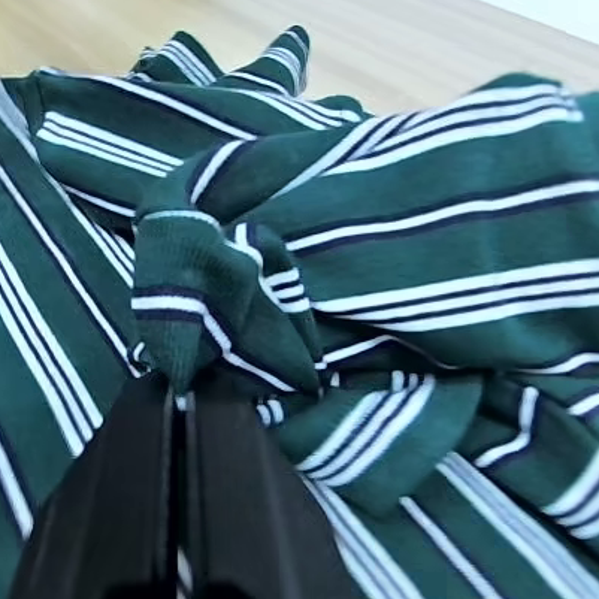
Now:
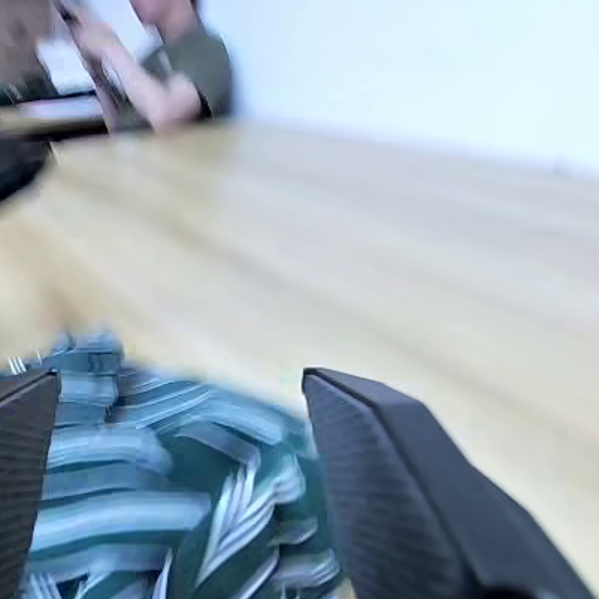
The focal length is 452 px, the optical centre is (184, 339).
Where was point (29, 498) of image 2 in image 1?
on the gripper
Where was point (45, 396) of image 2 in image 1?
on the gripper
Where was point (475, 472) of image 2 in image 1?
on the gripper
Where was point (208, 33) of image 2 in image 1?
out of view
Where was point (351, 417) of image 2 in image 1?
on the gripper
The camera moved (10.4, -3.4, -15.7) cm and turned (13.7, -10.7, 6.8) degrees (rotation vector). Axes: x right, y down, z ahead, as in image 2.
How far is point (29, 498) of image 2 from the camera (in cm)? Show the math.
Match in image 1: it moves with the camera, so can't triangulate
Depth by eye: about 8.5 cm
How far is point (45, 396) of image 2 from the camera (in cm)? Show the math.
Match in image 1: it moves with the camera, so can't triangulate
Depth by eye: about 9.4 cm
